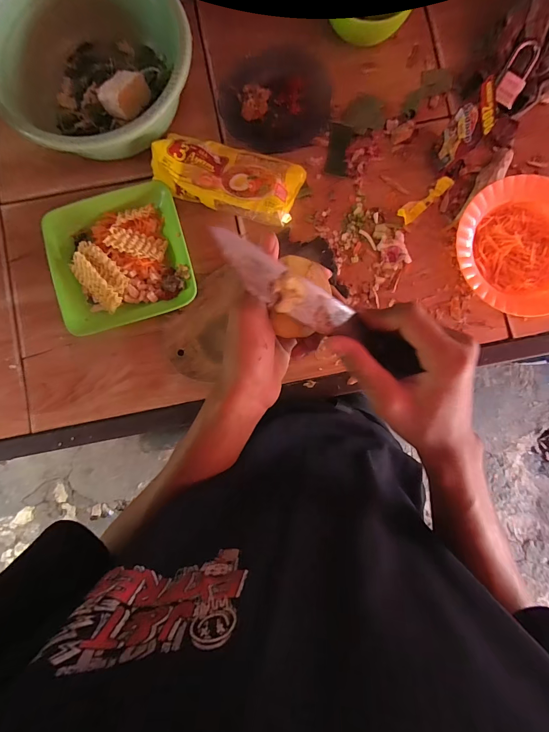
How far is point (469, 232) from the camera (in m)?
0.52
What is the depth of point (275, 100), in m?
0.55
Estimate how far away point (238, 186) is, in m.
0.52
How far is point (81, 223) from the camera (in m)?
0.54
